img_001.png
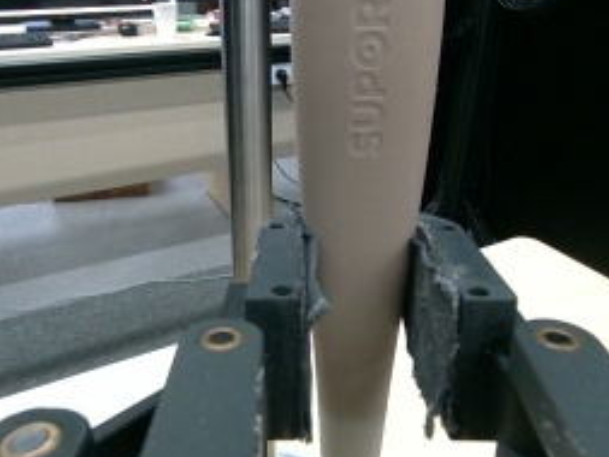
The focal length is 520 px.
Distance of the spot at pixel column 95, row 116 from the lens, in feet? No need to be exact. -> ~4 feet
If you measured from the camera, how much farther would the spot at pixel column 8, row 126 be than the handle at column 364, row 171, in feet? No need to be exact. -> ~4 feet
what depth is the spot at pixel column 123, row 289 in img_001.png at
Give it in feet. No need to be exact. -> ~5 feet
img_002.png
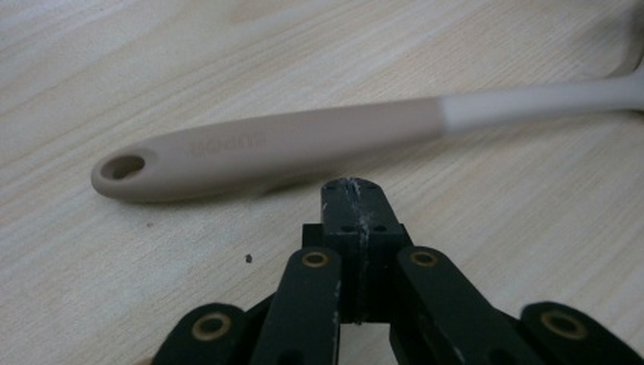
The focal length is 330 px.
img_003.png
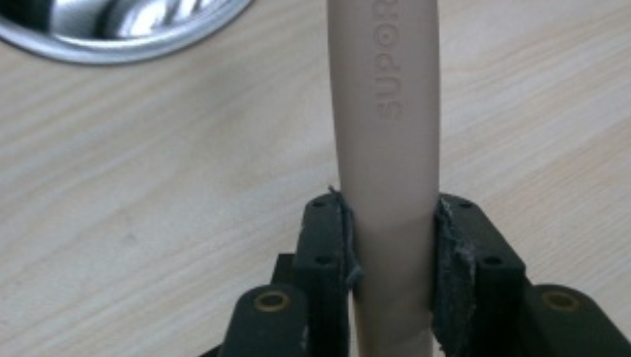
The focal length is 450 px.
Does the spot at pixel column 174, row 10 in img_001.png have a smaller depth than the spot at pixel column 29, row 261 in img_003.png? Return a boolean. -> False
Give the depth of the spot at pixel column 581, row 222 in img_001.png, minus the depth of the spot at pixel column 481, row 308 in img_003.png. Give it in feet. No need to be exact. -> 4 feet
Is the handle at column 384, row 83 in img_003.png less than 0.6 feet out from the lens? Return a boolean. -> True
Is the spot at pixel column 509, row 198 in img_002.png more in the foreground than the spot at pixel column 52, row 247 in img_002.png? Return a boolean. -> False
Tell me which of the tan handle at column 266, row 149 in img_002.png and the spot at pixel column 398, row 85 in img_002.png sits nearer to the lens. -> The tan handle at column 266, row 149 in img_002.png
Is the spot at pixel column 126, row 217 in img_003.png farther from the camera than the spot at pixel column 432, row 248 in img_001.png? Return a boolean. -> True
